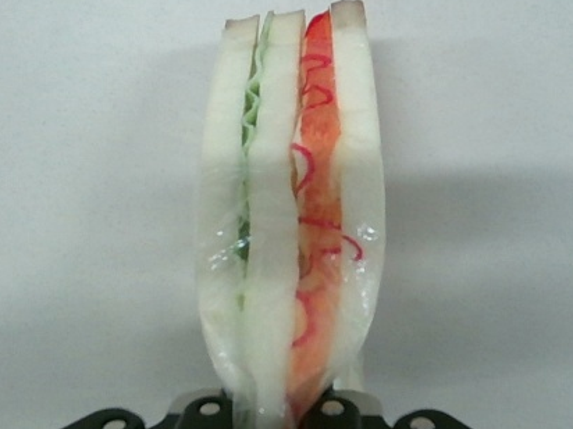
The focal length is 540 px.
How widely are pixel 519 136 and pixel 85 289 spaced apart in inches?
7.68

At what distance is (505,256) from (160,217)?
0.490 ft

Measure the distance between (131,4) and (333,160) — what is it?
123mm

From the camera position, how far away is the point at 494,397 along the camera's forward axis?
9.68 inches

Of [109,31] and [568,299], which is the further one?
[568,299]

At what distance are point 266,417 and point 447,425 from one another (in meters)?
0.038

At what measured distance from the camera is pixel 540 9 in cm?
20.7

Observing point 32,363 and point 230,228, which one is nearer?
point 230,228

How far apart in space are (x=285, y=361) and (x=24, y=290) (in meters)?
0.160

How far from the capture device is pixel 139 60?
0.708 feet

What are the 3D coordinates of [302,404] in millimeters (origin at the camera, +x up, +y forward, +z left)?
(-42, 120, -4)

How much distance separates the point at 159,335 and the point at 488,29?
0.190 metres

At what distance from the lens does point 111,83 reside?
21.8cm

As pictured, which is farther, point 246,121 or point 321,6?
point 321,6

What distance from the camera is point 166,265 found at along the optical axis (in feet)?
0.770

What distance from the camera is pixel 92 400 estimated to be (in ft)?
0.817

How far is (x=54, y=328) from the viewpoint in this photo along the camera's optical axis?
242 millimetres

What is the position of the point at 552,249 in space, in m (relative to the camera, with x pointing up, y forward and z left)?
(-0.015, 0.230, -0.118)

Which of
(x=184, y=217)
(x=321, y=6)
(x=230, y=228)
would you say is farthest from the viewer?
(x=184, y=217)

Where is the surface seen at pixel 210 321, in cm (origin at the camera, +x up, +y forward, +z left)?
(-2.5, 12.8, 1.7)

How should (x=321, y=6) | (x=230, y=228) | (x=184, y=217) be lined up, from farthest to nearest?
(x=184, y=217) > (x=321, y=6) > (x=230, y=228)

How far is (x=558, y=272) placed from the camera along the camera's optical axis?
232mm

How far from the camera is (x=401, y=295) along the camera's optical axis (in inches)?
9.27
